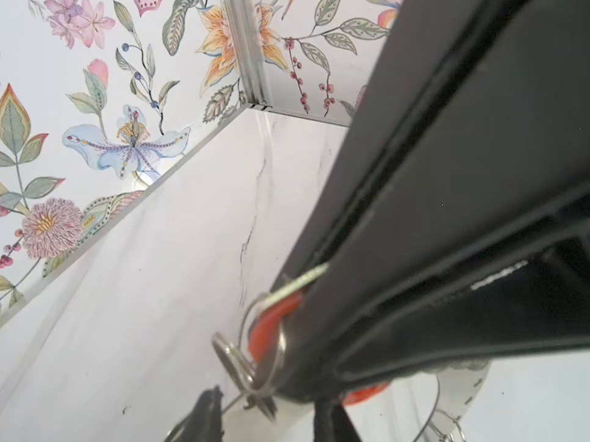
In the image, to point at the red-tagged key at (268, 318), up or down for the end effector?
up
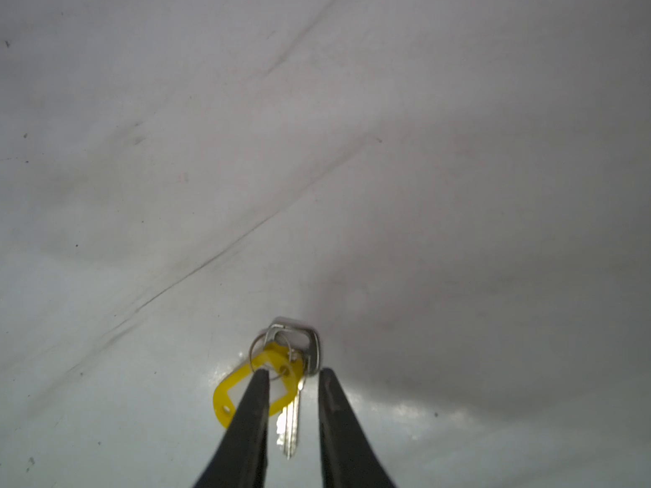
In the image, to point at the yellow tag at (225, 402), up or down for the end effector?
down
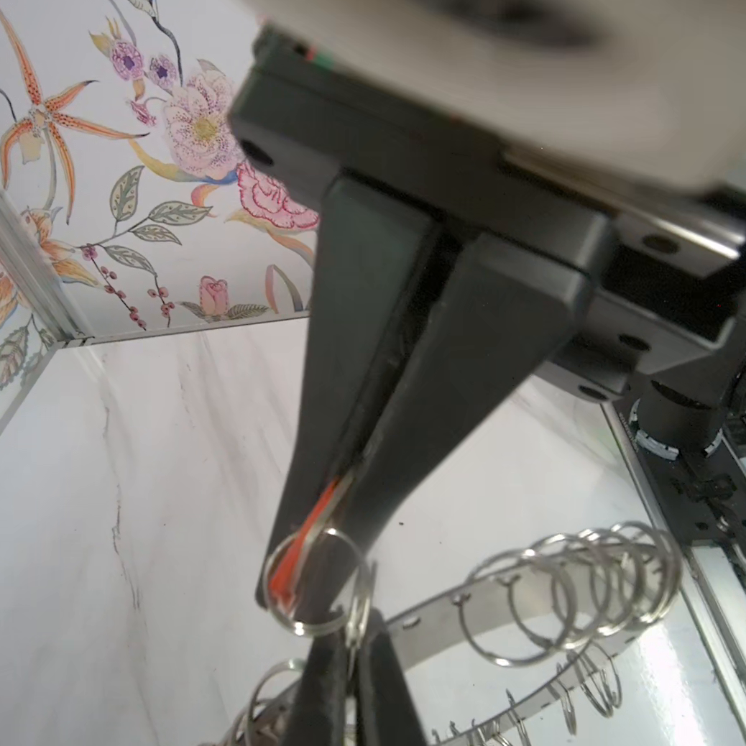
In the image, to point at the orange-tagged key at (291, 560), up or down for the end effector?
up
